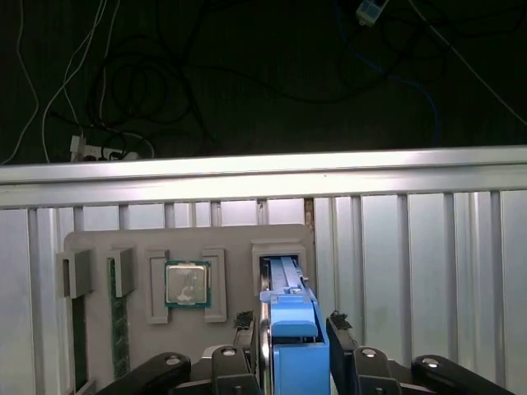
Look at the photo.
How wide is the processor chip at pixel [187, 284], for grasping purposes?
3.6 centimeters
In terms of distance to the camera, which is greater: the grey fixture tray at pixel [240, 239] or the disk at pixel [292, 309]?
The grey fixture tray
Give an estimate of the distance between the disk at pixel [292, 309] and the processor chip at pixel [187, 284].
15.4 centimeters
